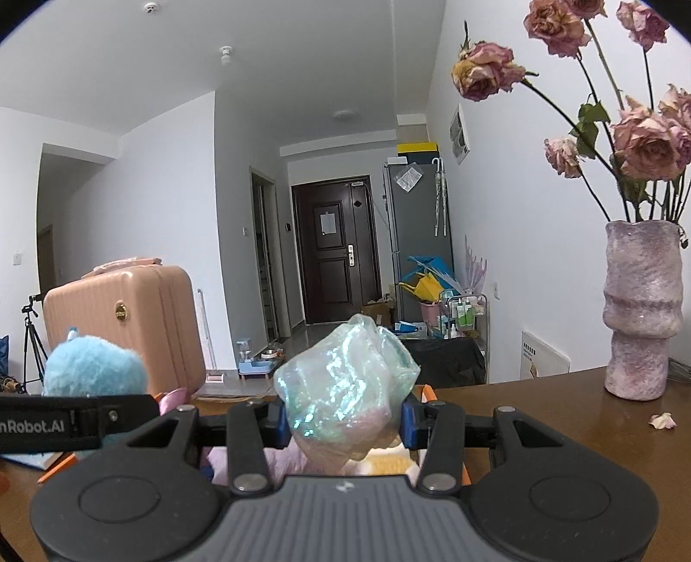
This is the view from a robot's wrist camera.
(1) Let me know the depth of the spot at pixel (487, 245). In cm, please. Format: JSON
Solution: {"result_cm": 172}
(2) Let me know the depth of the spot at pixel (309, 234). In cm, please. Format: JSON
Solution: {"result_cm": 468}
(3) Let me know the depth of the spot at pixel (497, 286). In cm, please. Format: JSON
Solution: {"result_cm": 160}
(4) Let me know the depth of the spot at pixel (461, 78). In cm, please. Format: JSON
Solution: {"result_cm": 22}
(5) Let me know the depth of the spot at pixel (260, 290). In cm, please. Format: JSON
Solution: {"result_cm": 345}
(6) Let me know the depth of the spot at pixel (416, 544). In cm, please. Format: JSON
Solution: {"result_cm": 4}
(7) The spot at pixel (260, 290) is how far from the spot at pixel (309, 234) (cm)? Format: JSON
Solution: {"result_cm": 158}
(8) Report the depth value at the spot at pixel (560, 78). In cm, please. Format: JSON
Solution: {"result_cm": 57}
